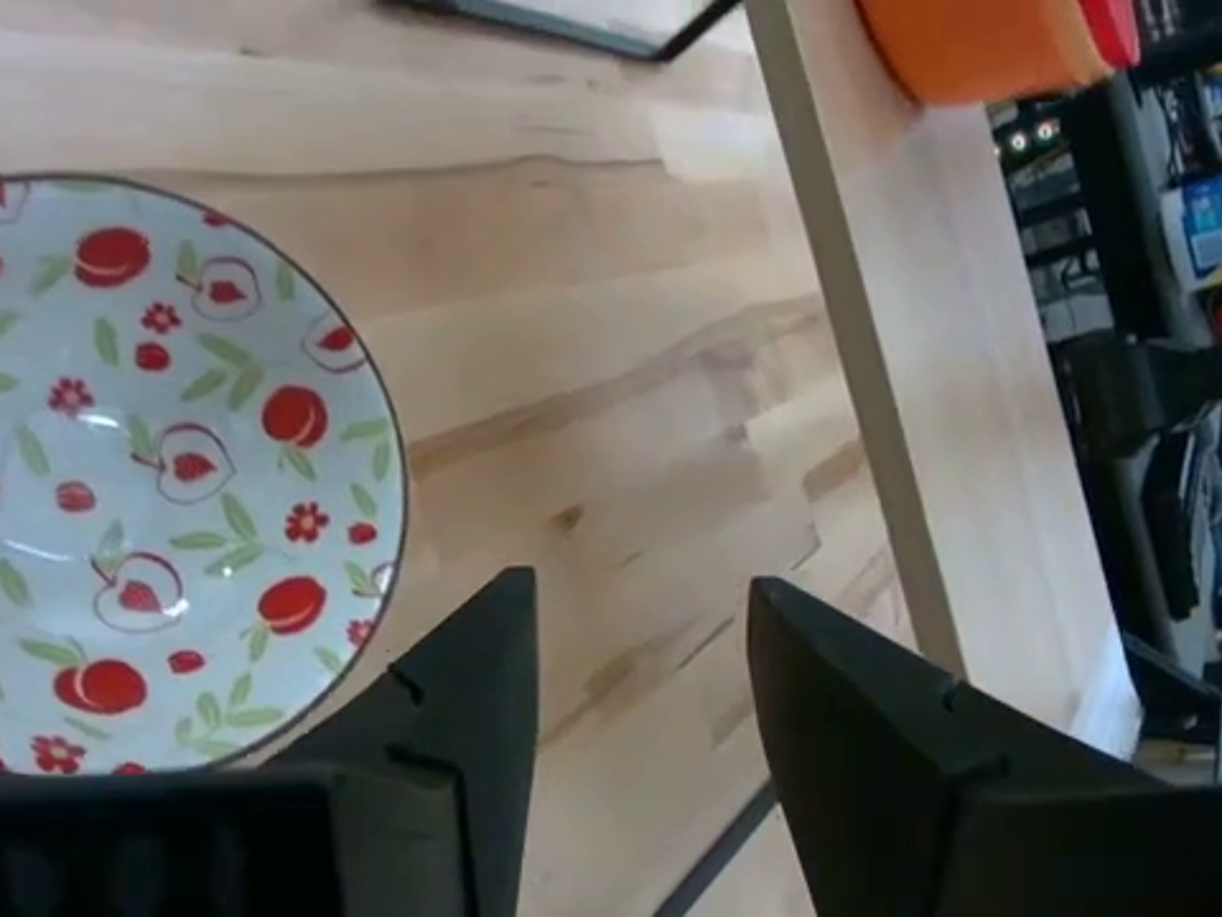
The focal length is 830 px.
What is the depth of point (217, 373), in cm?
22.2
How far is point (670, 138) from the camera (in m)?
0.47
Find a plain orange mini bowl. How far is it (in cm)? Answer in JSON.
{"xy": [971, 49], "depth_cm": 24.4}
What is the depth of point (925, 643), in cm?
23.0
